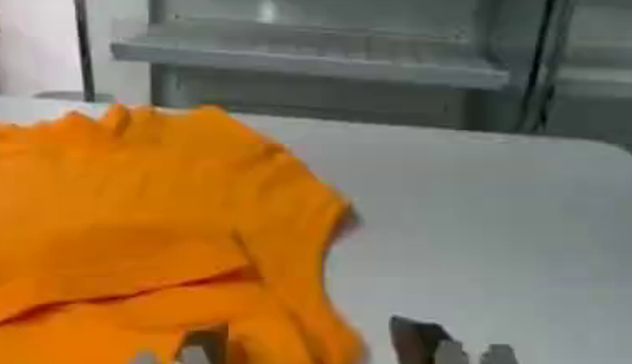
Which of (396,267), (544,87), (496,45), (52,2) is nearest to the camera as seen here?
(396,267)

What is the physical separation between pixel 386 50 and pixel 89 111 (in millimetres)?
932

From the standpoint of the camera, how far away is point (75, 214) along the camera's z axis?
1.165 ft

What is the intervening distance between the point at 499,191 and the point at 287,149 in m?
0.18

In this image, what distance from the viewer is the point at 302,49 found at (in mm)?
1338

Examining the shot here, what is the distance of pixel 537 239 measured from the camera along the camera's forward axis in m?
0.38

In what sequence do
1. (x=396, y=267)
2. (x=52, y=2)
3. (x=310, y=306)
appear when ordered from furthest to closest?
(x=52, y=2), (x=396, y=267), (x=310, y=306)

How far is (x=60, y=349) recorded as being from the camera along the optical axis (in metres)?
0.23

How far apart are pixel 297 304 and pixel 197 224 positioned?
0.338ft

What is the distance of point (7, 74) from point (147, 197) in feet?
6.18

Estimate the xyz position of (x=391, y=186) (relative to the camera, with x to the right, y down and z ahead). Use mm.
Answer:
(59, 4, 443)

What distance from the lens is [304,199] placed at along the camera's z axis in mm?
396

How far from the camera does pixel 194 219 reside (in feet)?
1.17

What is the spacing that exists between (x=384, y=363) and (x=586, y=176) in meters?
0.34

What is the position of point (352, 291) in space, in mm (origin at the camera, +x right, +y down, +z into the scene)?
(20, 60, 300)

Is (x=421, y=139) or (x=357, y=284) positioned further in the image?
(x=421, y=139)

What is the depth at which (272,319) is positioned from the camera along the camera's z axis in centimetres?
26.4

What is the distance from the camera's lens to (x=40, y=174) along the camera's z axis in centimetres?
41.1

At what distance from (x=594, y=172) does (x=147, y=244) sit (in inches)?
15.84

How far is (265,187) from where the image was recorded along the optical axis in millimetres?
415

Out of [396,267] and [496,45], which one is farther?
[496,45]

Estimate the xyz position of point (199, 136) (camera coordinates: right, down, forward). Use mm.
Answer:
(-109, -42, 515)

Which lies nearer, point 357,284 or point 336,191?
point 357,284
